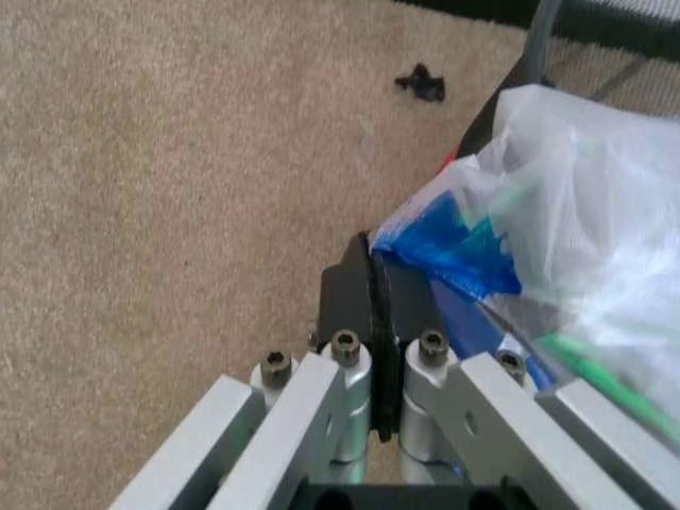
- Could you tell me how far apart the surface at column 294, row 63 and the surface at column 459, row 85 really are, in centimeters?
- 22.0 centimeters
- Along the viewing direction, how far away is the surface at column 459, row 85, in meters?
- 0.462 meters
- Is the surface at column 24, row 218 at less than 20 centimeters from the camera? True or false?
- False
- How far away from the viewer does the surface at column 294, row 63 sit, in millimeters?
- 415 millimeters
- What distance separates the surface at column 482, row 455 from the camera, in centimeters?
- 7.3 centimeters
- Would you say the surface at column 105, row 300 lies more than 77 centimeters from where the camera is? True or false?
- False
